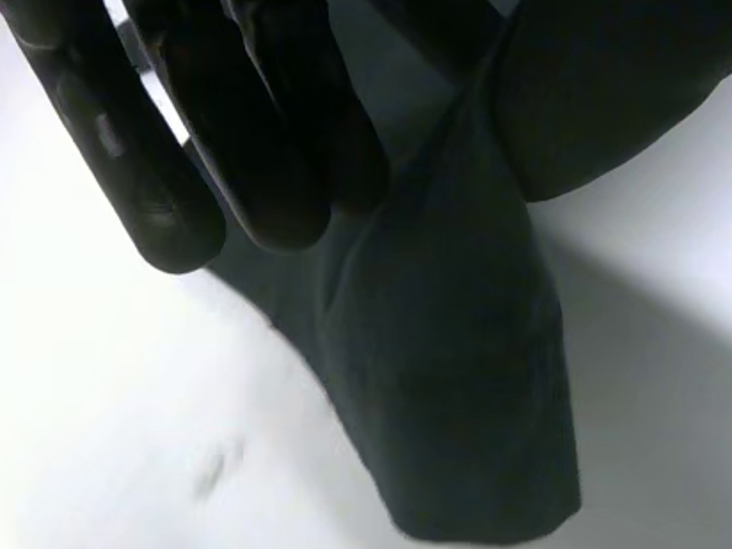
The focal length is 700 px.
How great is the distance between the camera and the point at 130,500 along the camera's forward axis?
0.27 m

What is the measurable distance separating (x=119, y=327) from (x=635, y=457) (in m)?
0.23

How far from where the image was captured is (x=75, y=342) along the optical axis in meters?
0.34

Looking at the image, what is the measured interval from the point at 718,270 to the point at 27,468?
11.60 inches

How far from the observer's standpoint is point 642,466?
18.1 cm

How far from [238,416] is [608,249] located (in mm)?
144

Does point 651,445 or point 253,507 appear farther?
point 253,507

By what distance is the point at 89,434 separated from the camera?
302 millimetres

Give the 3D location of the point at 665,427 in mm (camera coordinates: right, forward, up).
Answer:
(78, 181, -40)

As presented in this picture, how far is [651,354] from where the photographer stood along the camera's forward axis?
0.19 m

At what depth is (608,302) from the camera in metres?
0.20

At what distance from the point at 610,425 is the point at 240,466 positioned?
0.426ft

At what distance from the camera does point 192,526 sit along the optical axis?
25.2 cm

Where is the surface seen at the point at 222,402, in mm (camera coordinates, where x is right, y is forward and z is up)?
(-55, 267, -49)

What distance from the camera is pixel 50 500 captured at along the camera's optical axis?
0.982 feet

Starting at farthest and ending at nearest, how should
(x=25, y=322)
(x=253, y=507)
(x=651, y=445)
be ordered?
(x=25, y=322), (x=253, y=507), (x=651, y=445)

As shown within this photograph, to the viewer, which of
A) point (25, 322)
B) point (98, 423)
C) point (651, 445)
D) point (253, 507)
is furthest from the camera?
point (25, 322)

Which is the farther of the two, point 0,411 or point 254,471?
point 0,411

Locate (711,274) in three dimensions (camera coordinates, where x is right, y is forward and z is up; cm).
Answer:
(9.3, 18.8, 0.0)

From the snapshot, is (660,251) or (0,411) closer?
(660,251)

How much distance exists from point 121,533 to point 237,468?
6.0 cm

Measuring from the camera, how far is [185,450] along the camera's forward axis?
26.8 cm

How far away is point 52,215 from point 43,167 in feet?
0.17
